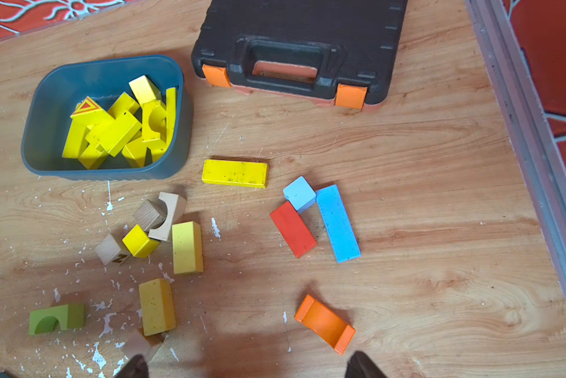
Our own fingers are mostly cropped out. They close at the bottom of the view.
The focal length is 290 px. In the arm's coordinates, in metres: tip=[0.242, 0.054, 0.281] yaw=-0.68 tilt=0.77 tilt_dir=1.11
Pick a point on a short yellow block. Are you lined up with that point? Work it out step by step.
Short yellow block: at (223, 172)
Spot straight below the gripper: (297, 318)
Error right in the image ≈ -0.097 m
Error up in the image ≈ 0.175 m
Image right, in the arm's axes = (cos(yaw), sin(yaw)) = (cos(-0.68), sin(-0.68)) = (0.778, -0.629)
Image up, in the arm's axes = (-sin(yaw), cos(yaw)) = (0.629, 0.778)
Move = error right · image right + error up · image up = -0.097 · (0.778, -0.629) + 0.175 · (0.629, 0.778) = (0.035, 0.197) m
Target = tip + move = (0.242, 0.054) + (0.035, 0.197) = (0.277, 0.251) m
Distance to move = √(0.035² + 0.197²) = 0.200 m
Lined up (within 0.02 m)? 0.200 ≥ 0.02, so no
